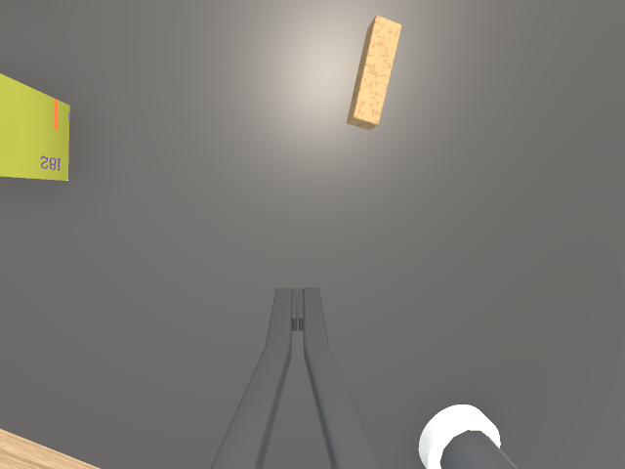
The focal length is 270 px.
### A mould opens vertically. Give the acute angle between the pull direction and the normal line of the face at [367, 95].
0°

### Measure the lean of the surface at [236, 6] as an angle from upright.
90°

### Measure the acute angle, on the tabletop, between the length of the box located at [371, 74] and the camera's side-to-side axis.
78°

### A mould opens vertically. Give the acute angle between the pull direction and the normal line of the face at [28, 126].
90°

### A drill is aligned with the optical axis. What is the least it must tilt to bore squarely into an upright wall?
77°

